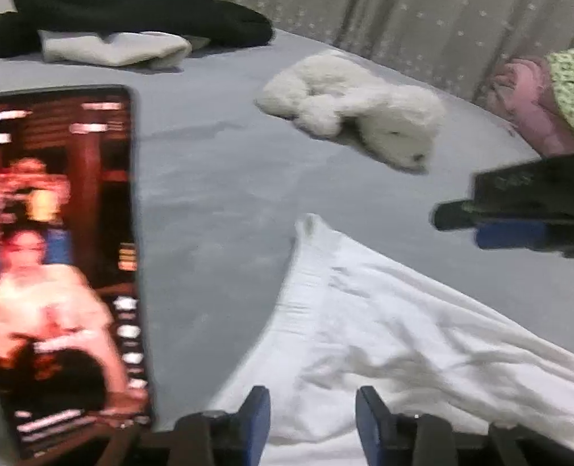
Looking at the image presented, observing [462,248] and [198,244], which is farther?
[462,248]

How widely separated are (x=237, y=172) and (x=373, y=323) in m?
0.209

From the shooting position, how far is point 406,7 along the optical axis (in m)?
2.029

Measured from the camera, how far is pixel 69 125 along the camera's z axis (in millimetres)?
140

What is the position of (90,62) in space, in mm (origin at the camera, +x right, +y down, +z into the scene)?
(-323, -291, 610)

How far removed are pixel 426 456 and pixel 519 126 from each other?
4.845 ft

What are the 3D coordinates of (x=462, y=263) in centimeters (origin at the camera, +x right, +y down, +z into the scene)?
(18.1, 2.8, 41.4)

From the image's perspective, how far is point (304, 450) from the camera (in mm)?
197

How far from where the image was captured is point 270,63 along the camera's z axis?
0.893 metres

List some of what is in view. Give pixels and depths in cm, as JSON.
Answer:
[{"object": "white garment", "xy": [389, 344], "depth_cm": 28.1}, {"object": "white plush dog", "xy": [360, 108], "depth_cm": 55.7}, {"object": "lit phone", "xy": [54, 259], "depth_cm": 14.6}]

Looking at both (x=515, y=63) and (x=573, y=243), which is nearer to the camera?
(x=573, y=243)

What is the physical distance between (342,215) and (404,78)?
3.652 ft

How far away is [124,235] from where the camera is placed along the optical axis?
0.541 feet

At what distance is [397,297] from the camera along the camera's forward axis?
1.074 ft

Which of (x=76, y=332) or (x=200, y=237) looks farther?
(x=200, y=237)

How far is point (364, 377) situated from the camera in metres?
0.249

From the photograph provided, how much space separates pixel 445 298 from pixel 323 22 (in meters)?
2.197

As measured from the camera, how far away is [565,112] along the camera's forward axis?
3.128 feet
